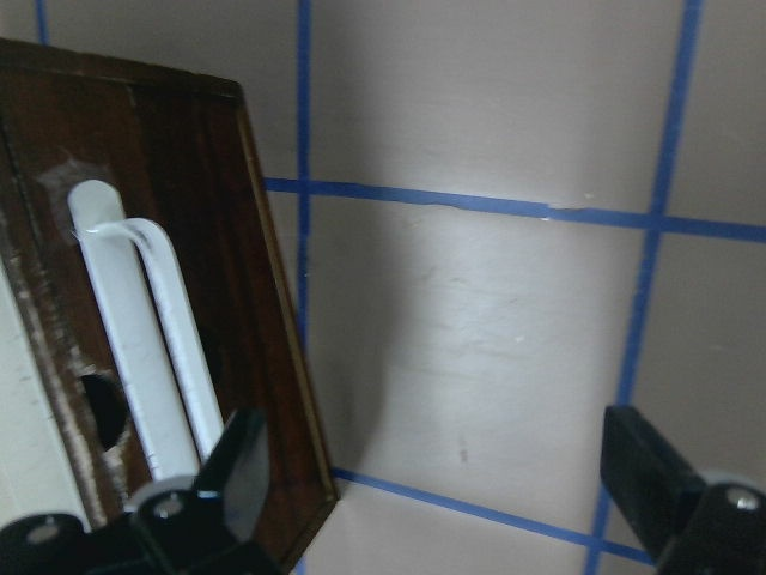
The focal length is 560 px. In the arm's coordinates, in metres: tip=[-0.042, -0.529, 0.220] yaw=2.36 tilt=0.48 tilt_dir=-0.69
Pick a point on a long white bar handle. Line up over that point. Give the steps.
Long white bar handle: pixel (108, 236)
Spot straight below the gripper: (585, 262)
Offset right in the picture ≈ -0.186 m
Offset up in the picture ≈ 0.037 m
Picture right, in the arm's axes = (cos(yaw), sin(yaw)) = (cos(2.36), sin(2.36)) = (-0.710, 0.704)
Picture up, in the arm's axes = (-sin(yaw), cos(yaw)) = (-0.704, -0.710)
Move = offset right · picture right + offset up · picture up = -0.186 · (-0.710, 0.704) + 0.037 · (-0.704, -0.710) = (0.106, -0.157) m
New position = tip + move = (-0.042, -0.529) + (0.106, -0.157) = (0.064, -0.686) m
Length of the move = √(0.106² + (-0.157)²) = 0.189 m
Lined up before the move (within 0.02 m)? 0.189 ≥ 0.02, so no
